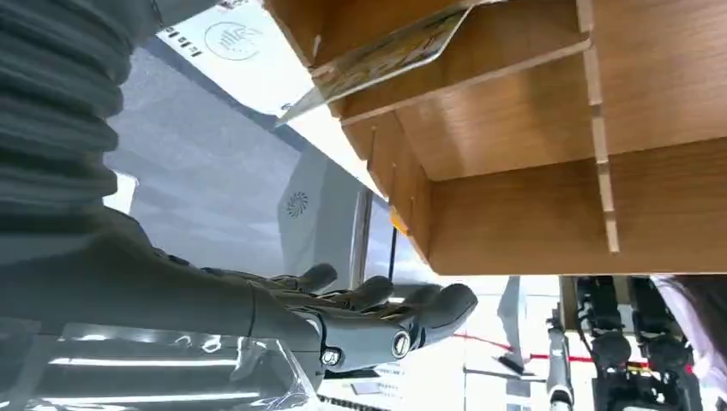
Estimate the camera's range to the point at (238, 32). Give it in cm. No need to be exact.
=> about 21 centimetres
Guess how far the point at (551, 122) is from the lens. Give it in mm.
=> about 188 millimetres
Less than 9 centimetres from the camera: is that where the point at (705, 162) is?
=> no
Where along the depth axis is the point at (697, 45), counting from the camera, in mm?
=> about 144 millimetres
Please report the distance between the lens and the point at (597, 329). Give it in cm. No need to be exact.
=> about 159 centimetres
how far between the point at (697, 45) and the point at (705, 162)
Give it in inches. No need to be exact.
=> about 2 inches
